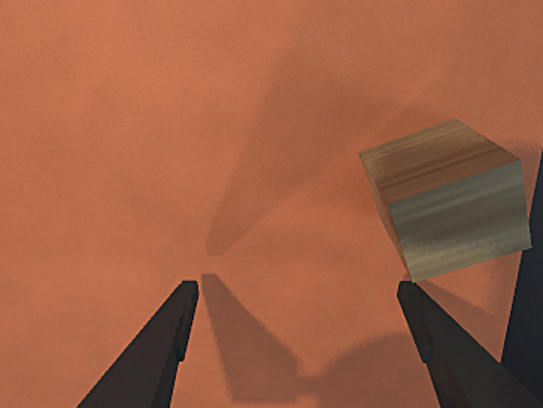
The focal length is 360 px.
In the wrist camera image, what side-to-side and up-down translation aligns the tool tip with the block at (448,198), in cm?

right by 3.8 and up by 5.7

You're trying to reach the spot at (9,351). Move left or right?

left

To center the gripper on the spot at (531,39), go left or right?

right

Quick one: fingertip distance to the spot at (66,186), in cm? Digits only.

10.0

